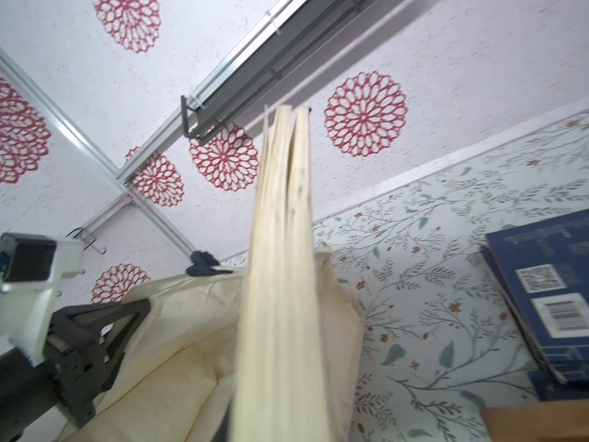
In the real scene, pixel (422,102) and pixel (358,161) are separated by 6.7 inches, point to point.
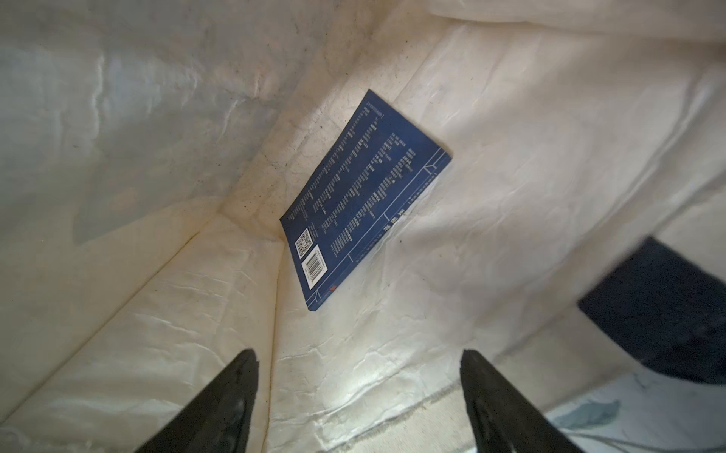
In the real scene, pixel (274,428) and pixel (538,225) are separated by 8.9 inches, point to point.
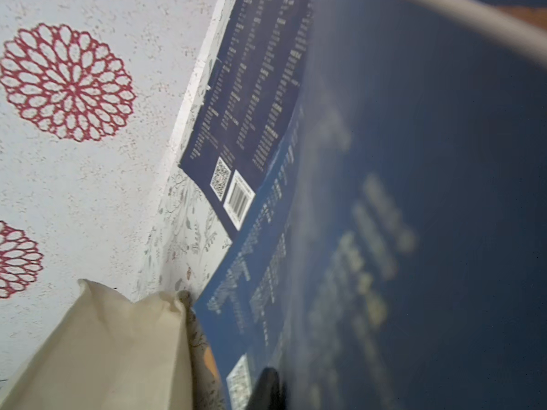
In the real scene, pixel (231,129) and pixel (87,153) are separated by 18.1 inches, point to point.
